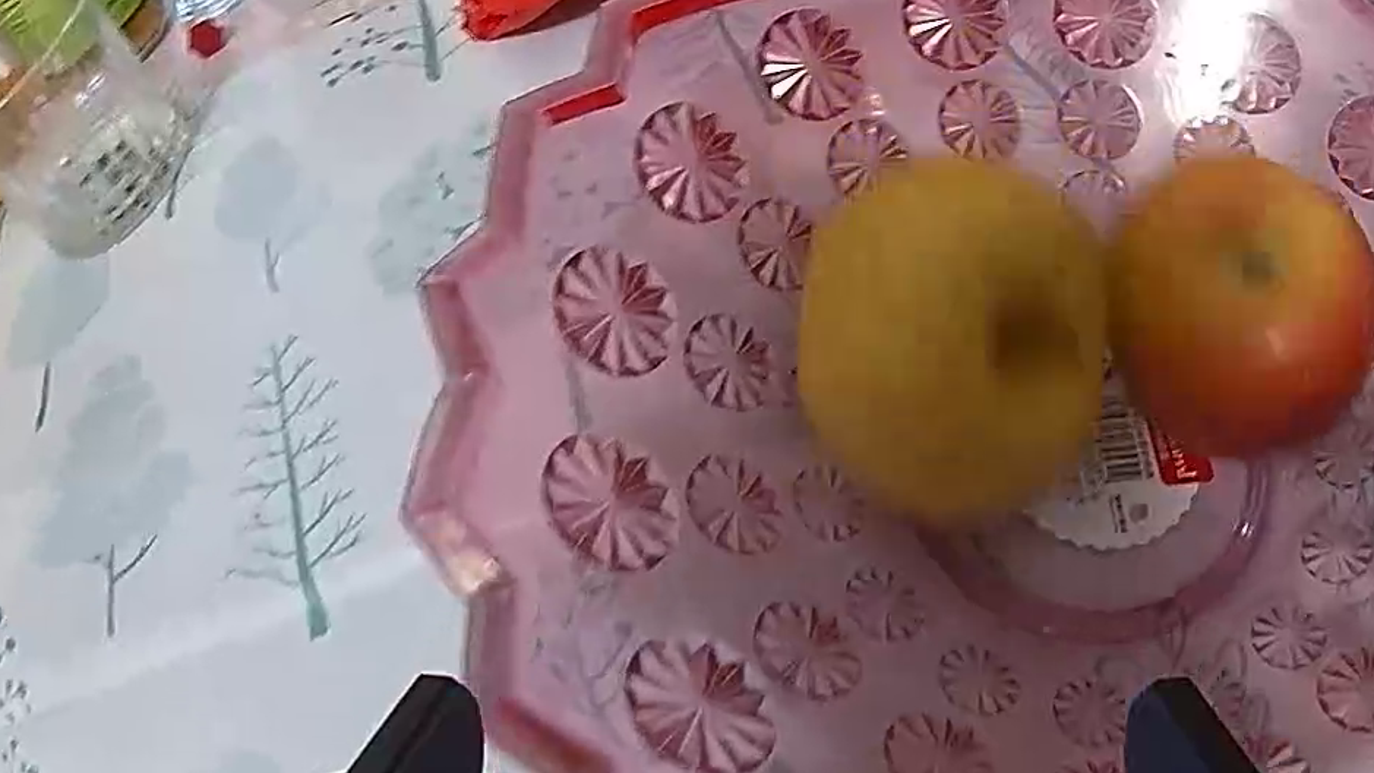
Someone behind the camera has a finger on the red apple. Should I tell them to slide it right or left to reach the yellow apple-like fruit seen at (x=956, y=292)?
A) right
B) left
B

Always grabbing the rightmost remaining item in view, which of the yellow apple-like fruit seen at (x=956, y=292) or the red apple gets picked second?
A) the yellow apple-like fruit
B) the red apple
A

